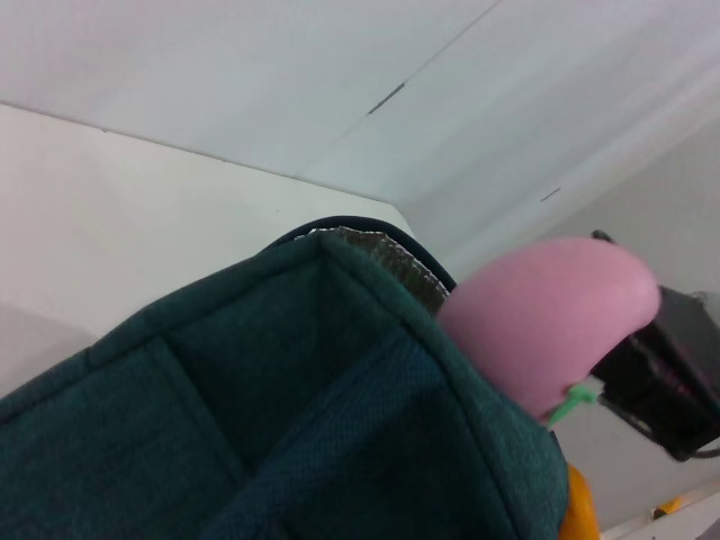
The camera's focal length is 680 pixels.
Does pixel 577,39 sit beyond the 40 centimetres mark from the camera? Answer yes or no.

Yes

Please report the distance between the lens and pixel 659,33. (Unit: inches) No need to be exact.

~32 inches

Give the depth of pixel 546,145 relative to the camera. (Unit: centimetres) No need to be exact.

~99 centimetres

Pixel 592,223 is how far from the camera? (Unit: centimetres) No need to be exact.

~150 centimetres

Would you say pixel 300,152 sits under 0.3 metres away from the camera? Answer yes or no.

No

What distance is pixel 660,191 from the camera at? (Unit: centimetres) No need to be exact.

~146 centimetres

